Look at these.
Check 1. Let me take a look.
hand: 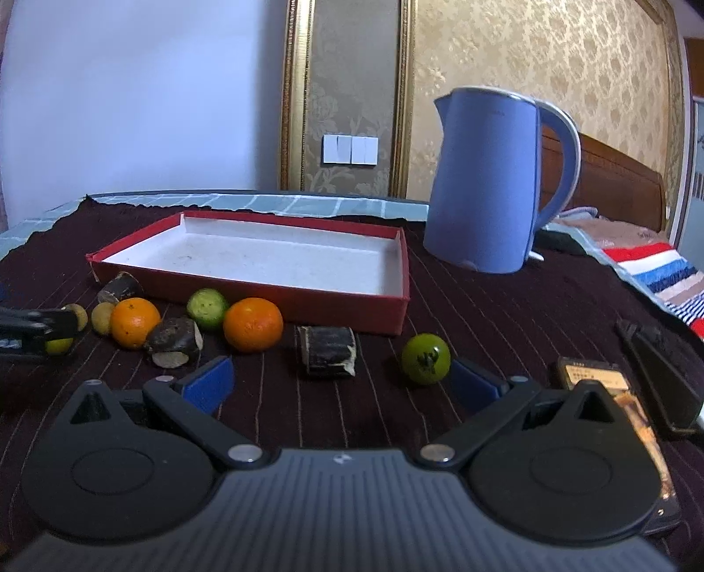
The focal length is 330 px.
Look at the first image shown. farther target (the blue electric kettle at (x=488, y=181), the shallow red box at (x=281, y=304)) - The blue electric kettle.
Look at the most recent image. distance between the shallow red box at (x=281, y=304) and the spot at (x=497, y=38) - 1.32 meters.
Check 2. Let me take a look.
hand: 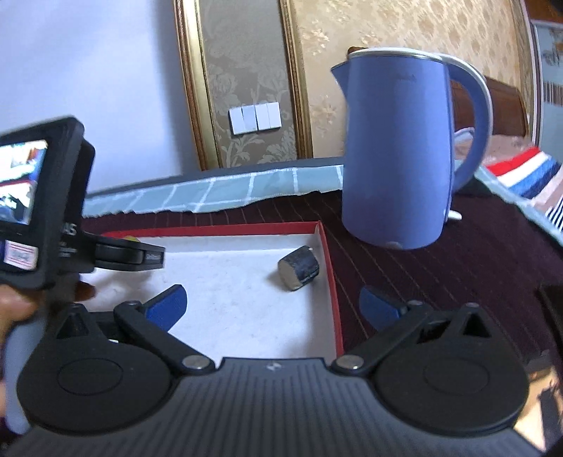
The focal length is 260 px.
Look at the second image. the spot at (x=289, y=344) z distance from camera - 0.20 meters.
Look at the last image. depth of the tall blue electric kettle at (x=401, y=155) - 0.25 meters.
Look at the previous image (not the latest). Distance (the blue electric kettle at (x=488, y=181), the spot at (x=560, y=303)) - 0.17 meters.
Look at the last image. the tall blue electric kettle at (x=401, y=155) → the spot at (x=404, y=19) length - 1.16 meters.
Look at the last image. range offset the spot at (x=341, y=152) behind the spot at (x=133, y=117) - 0.24 meters.
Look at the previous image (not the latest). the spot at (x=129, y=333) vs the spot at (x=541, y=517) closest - The spot at (x=541, y=517).
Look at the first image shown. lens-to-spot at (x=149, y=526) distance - 0.03 meters.
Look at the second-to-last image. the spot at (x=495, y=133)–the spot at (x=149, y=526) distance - 0.42 meters.
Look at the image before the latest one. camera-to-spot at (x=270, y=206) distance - 0.62 meters.
